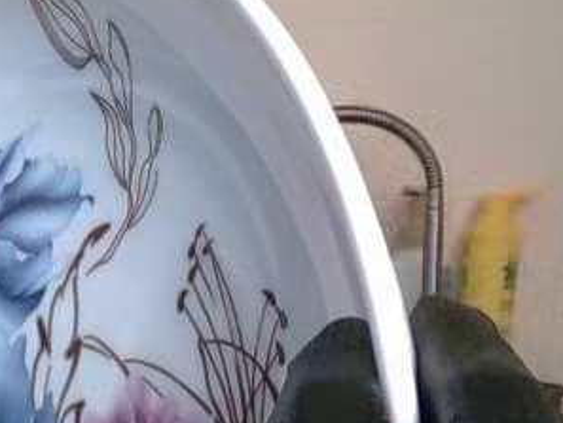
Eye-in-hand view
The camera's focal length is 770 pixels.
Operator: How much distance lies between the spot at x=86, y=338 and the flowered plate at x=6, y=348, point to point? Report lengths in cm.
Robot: 2.1 centimetres
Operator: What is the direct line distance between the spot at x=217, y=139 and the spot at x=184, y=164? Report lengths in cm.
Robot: I get 1.0 centimetres.
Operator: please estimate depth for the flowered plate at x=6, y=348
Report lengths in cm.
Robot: 15.1 centimetres or so.
